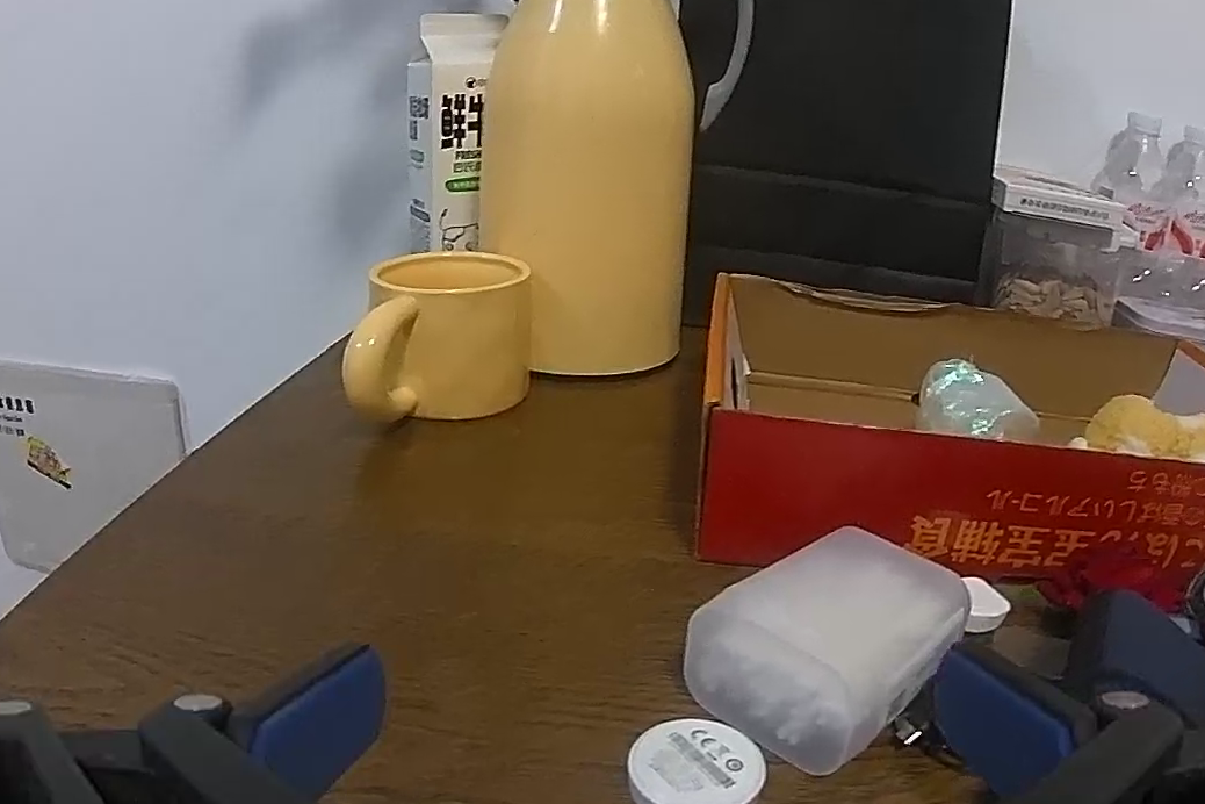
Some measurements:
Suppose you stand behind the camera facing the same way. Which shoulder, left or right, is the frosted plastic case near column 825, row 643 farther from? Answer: left
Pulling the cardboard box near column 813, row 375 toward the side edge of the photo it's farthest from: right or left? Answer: left
